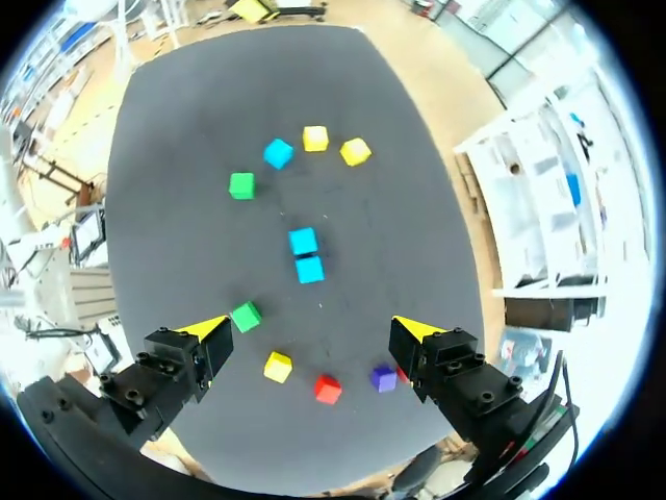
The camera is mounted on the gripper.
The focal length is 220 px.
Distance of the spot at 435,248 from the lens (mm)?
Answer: Approx. 355 millimeters
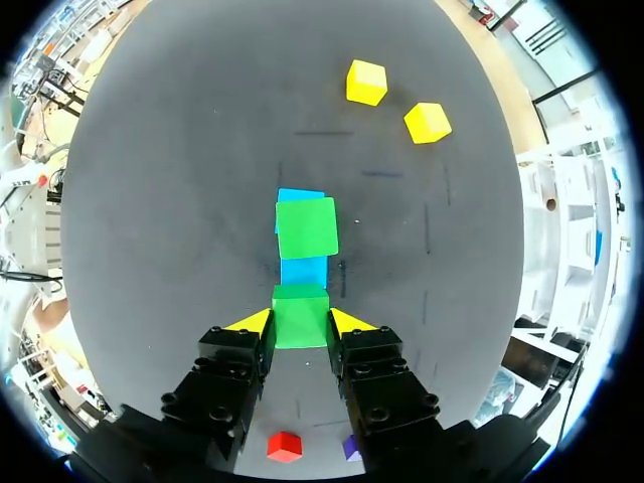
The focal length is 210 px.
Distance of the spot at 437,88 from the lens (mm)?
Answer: Approx. 173 millimeters
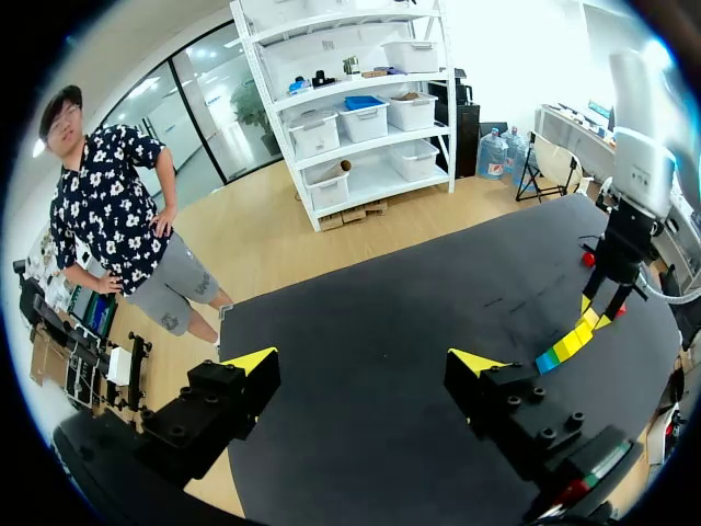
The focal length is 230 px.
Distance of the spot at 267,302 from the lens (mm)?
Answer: Approx. 449 millimeters
